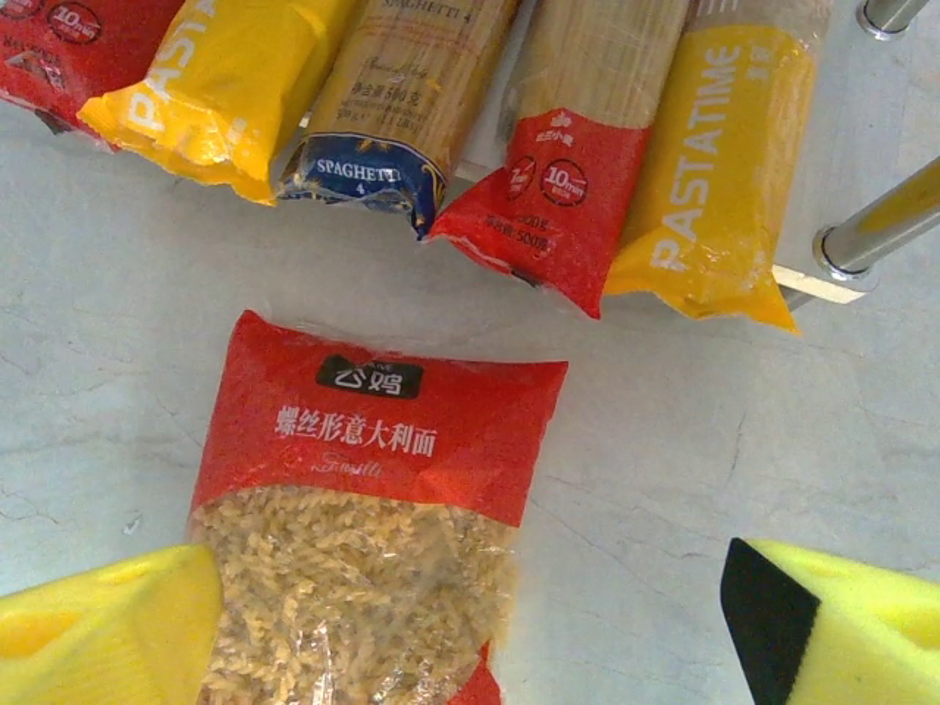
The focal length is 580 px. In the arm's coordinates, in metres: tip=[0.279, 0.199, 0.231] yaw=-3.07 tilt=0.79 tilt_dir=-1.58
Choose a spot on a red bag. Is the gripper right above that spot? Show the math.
Red bag: at (360, 495)
Where the gripper would land: (439, 560)
Offset right in the image ≈ -0.036 m
Offset up in the image ≈ 0.029 m
Image right, in the arm's axes = (cos(yaw), sin(yaw)) = (cos(-3.07), sin(-3.07)) = (-0.997, -0.072)
Image up, in the arm's axes = (-sin(yaw), cos(yaw)) = (0.072, -0.997)
Move = offset right × image right + offset up × image up = -0.036 × (-0.997, -0.072) + 0.029 × (0.072, -0.997) = (0.038, -0.026) m
Goal = tip + move = (0.279, 0.199) + (0.038, -0.026) = (0.317, 0.173) m
Length of the move = √(0.038² + (-0.026)²) = 0.046 m
Lined up (within 0.02 m)? 0.046 ≥ 0.02, so no
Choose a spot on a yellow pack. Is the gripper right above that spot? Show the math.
Yellow pack: at (240, 66)
Where the gripper would land: (439, 560)
Offset right in the image ≈ -0.092 m
Offset up in the image ≈ 0.208 m
Image right, in the arm's axes = (cos(yaw), sin(yaw)) = (cos(-3.07), sin(-3.07)) = (-0.997, -0.072)
Image up, in the arm's axes = (-sin(yaw), cos(yaw)) = (0.072, -0.997)
Move = offset right × image right + offset up × image up = -0.092 × (-0.997, -0.072) + 0.208 × (0.072, -0.997) = (0.107, -0.201) m
Goal = tip + move = (0.279, 0.199) + (0.107, -0.201) = (0.386, -0.002) m
Length of the move = √(0.107² + (-0.201)²) = 0.228 m
Lined up (within 0.02 m)? 0.228 ≥ 0.02, so no
